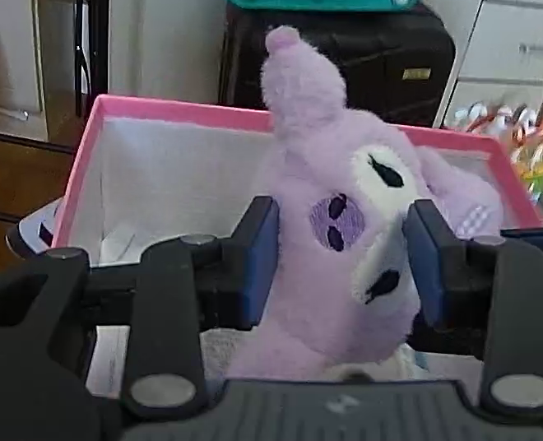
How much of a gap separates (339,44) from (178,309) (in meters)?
0.823

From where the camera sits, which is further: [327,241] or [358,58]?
[358,58]

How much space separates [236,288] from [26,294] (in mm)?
37

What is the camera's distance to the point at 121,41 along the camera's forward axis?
1062 mm

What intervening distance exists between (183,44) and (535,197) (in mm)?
826

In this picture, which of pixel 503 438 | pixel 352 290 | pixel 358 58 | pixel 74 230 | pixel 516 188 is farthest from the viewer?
pixel 358 58

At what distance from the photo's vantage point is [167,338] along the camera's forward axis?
0.262 feet

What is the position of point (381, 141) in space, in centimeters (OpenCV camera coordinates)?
(3.0, -2.2, 16.7)

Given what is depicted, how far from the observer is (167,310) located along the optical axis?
8.7 centimetres

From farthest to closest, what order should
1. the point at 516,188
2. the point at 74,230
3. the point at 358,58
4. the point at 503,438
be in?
1. the point at 358,58
2. the point at 516,188
3. the point at 74,230
4. the point at 503,438

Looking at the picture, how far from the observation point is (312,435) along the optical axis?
0.060m

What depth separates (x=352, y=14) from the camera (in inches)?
35.09

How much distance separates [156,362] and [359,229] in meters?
0.091

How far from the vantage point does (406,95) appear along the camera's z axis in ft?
3.101

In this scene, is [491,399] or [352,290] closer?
[491,399]

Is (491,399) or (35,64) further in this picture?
(35,64)

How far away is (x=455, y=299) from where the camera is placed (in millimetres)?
104

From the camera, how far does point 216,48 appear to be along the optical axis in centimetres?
109.3

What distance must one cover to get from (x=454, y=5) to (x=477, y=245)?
1096 millimetres

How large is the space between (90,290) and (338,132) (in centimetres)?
9.0

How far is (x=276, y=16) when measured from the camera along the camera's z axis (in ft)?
2.822

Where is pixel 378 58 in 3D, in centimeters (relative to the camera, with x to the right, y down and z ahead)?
(15.9, -24.0, 88.1)

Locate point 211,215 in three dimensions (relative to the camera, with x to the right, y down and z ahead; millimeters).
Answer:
(-31, -2, 325)
